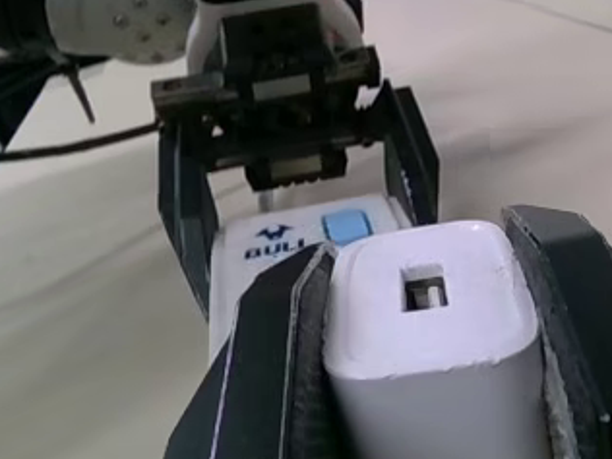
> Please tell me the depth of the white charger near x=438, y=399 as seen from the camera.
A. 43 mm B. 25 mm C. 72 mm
C.
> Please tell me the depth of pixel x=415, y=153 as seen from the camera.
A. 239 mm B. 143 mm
A.
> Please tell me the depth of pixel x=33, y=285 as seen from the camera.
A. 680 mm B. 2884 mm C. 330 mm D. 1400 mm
C.
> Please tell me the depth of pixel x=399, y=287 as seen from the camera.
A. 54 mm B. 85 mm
B.
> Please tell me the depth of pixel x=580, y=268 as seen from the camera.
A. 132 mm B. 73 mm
B.
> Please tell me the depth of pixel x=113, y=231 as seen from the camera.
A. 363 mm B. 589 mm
A.
